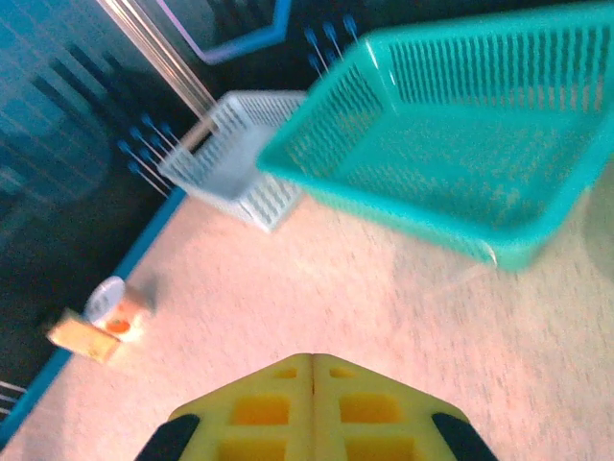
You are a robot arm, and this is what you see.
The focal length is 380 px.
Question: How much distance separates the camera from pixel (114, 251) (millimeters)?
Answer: 733 millimeters from the camera.

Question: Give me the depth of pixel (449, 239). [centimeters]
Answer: Approximately 34.3 centimeters.

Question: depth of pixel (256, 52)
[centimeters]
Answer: Pixel (256, 52) sits about 66.1 centimeters away.

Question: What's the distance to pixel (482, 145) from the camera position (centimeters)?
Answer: 43.7 centimeters, roughly.

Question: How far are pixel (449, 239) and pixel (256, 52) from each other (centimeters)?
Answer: approx 50.6 centimeters

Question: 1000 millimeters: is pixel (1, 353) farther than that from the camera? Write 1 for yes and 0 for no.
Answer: 0

